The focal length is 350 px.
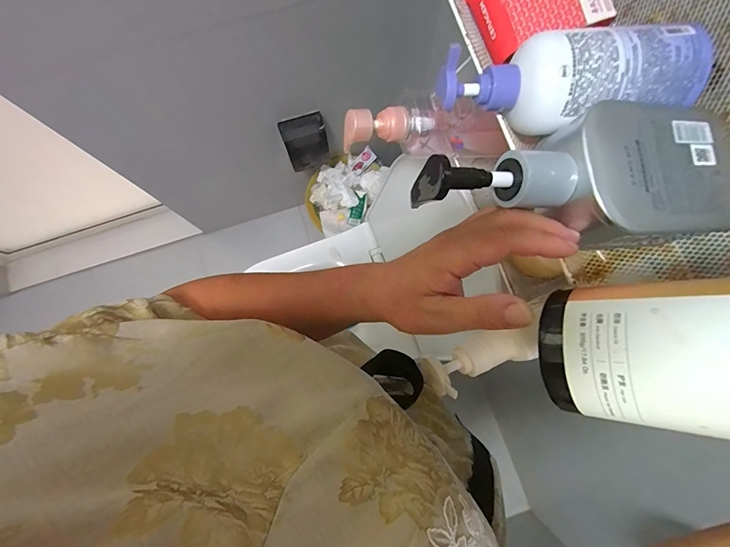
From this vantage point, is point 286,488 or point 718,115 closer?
point 286,488

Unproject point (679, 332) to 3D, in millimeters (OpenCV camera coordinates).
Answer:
(133, 25, 148)

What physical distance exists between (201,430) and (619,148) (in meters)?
0.298

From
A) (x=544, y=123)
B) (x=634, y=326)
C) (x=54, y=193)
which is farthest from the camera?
(x=54, y=193)

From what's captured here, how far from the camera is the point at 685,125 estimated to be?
9.35 inches

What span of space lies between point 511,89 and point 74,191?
57.76 inches

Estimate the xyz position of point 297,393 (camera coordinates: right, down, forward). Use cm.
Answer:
(-4.4, 7.7, 22.6)

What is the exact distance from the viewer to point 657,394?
153 mm

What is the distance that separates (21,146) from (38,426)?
47.81 inches

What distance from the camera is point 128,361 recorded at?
0.209m

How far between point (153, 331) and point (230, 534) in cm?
13.2

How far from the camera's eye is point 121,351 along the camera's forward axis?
0.213 metres

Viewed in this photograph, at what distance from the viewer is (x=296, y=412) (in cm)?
21.8

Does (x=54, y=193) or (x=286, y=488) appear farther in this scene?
(x=54, y=193)

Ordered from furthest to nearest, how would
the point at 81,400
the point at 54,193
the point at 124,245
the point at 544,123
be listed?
the point at 124,245, the point at 54,193, the point at 544,123, the point at 81,400

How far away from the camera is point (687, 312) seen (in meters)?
0.150

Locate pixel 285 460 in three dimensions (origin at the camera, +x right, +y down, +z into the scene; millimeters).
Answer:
(-45, 106, 199)

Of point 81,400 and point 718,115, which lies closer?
point 81,400

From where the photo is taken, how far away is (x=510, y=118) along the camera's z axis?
0.886 ft

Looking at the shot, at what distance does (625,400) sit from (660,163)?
0.531ft

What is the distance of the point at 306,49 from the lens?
0.762m

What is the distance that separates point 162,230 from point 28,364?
4.989 ft

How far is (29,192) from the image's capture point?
1.145 meters
